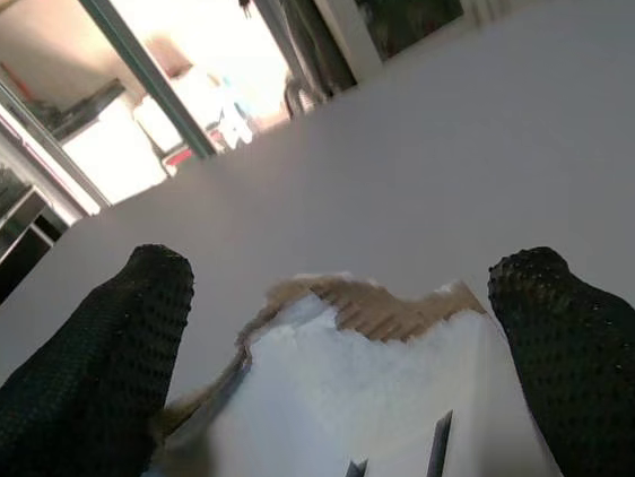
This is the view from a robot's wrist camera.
Q: Camera-to-surface at (608, 431) range? Give it in centimetres. Round it. Return JSON.
A: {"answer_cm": 7}
Q: The surface at (557, 408) and the surface at (177, 323): distance? Give it in centimetres. Round it. Return JSON.
A: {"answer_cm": 7}
Q: Can you tell how far the surface at (78, 322) is from the camera? Give it in centimetres. Round it. Return JSON.
A: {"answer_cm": 7}
Q: Tell me how far it is between the surface at (593, 439) and the surface at (322, 45). Give it in centimetres. Round it. Return JSON.
A: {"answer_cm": 117}
Q: depth check: the surface at (177, 323) vs the surface at (593, 439), which is farther
Return JSON.
A: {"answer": "surface at (177, 323)"}
Q: depth from camera for the surface at (362, 62)
Give it in centimetres. Round it. Return JSON.
A: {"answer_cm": 98}
Q: What's the camera depth reading for the surface at (322, 45)? Give it in centimetres. Round it. Return JSON.
A: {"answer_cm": 112}
